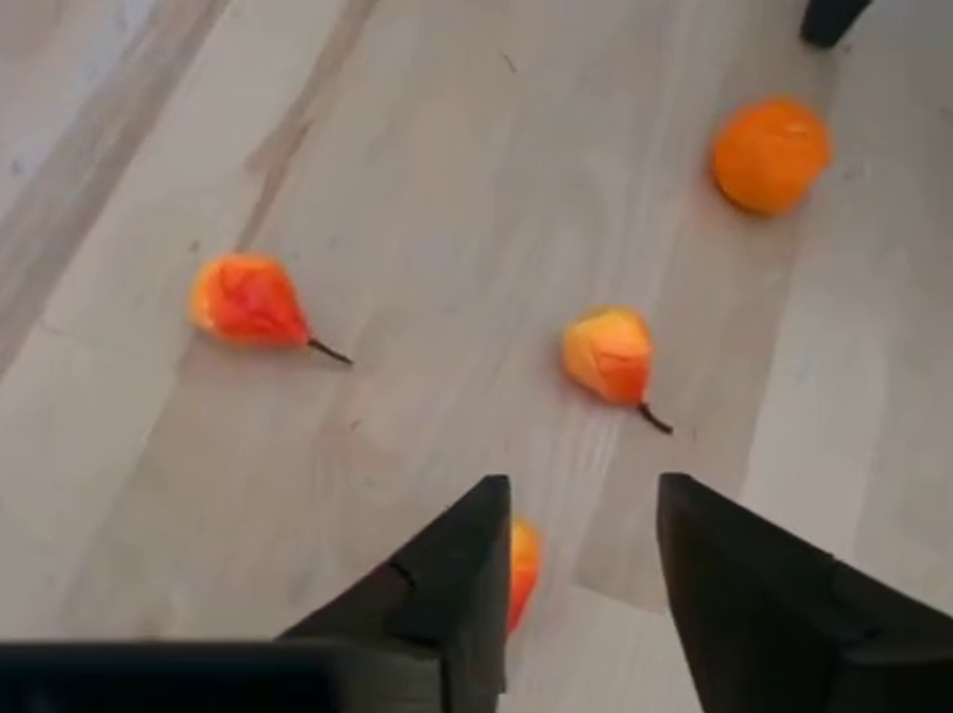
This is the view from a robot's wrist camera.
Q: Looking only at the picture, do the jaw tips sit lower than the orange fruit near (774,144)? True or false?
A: True
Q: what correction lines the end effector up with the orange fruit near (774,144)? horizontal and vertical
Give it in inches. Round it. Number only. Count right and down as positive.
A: [3, -2]
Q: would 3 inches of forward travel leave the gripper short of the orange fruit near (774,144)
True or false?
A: True
